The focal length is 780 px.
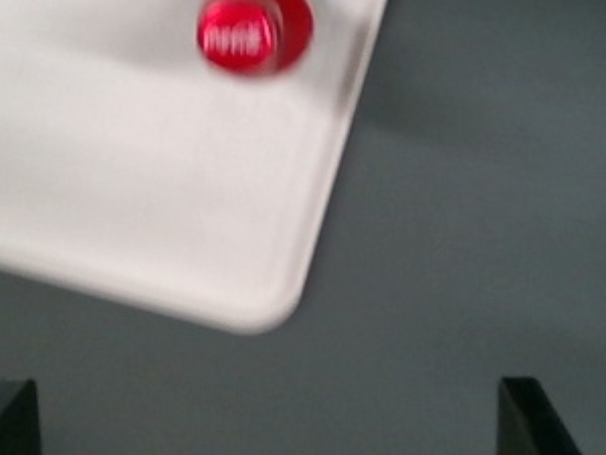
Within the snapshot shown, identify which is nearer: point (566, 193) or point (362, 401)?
point (566, 193)

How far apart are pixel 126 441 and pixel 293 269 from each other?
15.7 cm

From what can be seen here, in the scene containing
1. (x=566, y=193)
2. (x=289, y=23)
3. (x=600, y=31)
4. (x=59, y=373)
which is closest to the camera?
(x=289, y=23)

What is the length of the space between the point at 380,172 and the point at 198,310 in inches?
5.48

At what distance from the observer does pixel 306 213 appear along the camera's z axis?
0.47 m

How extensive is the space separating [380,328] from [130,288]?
0.510 feet

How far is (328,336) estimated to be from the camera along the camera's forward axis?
494 millimetres

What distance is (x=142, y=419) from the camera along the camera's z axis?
20.04 inches

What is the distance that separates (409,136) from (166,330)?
0.19 m

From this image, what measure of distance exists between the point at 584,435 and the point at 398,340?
138mm

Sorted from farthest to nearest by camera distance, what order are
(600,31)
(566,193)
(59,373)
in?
(59,373), (566,193), (600,31)

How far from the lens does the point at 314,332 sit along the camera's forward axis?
19.42 inches

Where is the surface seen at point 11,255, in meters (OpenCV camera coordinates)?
(-0.176, 0.016, 0.477)

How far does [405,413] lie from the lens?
51.0cm

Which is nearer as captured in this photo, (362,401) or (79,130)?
(79,130)

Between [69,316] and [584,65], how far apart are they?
344 mm

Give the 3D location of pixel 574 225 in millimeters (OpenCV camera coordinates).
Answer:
(165, -2, 474)

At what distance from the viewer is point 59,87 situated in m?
0.45

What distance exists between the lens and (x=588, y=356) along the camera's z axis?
1.639ft

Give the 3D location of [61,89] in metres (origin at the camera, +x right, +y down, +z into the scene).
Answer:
(-0.140, -0.080, 0.447)

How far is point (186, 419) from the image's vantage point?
1.671ft

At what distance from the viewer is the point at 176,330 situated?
19.37 inches

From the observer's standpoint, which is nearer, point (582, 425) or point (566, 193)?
point (566, 193)
